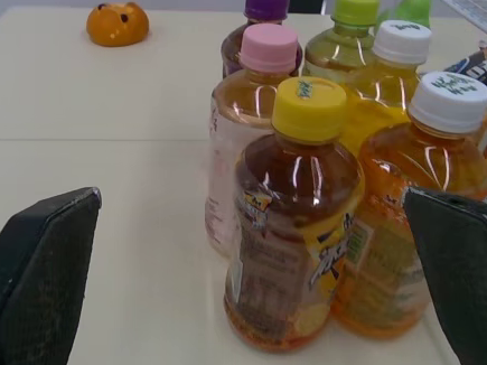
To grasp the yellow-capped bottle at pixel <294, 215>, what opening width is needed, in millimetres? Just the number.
55
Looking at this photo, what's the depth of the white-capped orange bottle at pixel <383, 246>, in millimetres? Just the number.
217
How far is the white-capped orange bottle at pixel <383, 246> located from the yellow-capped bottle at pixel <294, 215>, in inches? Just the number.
2.2
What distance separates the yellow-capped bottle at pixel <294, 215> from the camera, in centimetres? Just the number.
19.6
